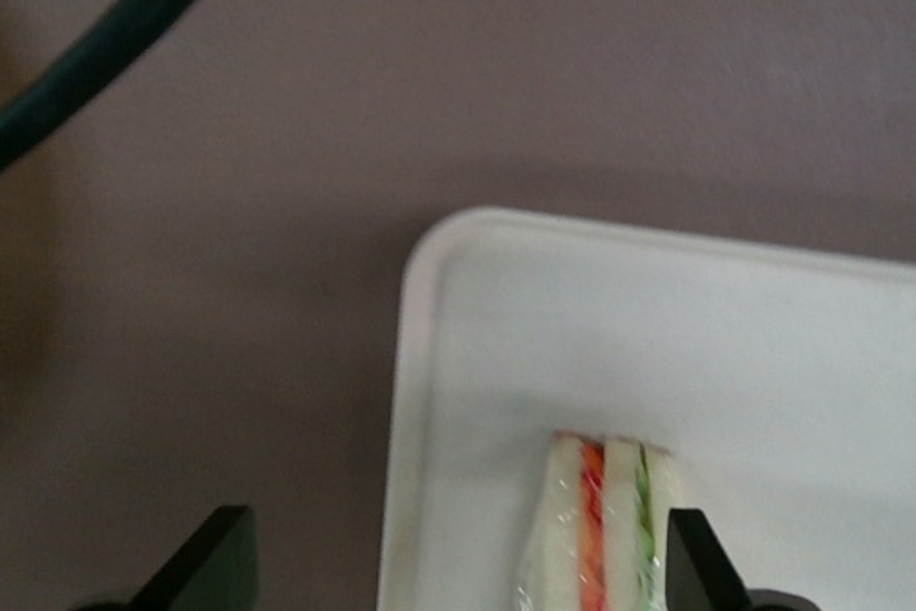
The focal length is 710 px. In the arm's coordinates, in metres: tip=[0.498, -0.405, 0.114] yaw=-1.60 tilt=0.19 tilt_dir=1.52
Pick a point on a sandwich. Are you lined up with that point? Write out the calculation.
Sandwich: pixel (598, 575)
Spot straight below the gripper: (538, 383)
Error right in the image ≈ 0.027 m
Error up in the image ≈ -0.055 m
Image right, in the arm's axes = (cos(yaw), sin(yaw)) = (cos(-1.60), sin(-1.60)) = (-0.029, -1.000)
Image up, in the arm's axes = (-sin(yaw), cos(yaw)) = (1.000, -0.029)
Move = error right × image right + error up × image up = 0.027 × (-0.029, -1.000) + (-0.055) × (1.000, -0.029) = (-0.056, -0.025) m
Target = tip + move = (0.498, -0.405) + (-0.056, -0.025) = (0.442, -0.430) m
Length of the move = √((-0.056)² + (-0.025)²) = 0.061 m
Lined up (within 0.02 m)? 0.061 ≥ 0.02, so no
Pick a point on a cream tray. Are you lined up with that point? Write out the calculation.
Cream tray: pixel (878, 391)
Spot straight below the gripper: (538, 383)
Error right in the image ≈ 0.122 m
Error up in the image ≈ 0.002 m
Image right, in the arm's axes = (cos(yaw), sin(yaw)) = (cos(-1.60), sin(-1.60)) = (-0.029, -1.000)
Image up, in the arm's axes = (-sin(yaw), cos(yaw)) = (1.000, -0.029)
Move = error right × image right + error up × image up = 0.122 × (-0.029, -1.000) + 0.002 × (1.000, -0.029) = (-0.002, -0.122) m
Target = tip + move = (0.498, -0.405) + (-0.002, -0.122) = (0.496, -0.527) m
Length of the move = √((-0.002)² + (-0.122)²) = 0.122 m
Lined up (within 0.02 m)? 0.122 ≥ 0.02, so no
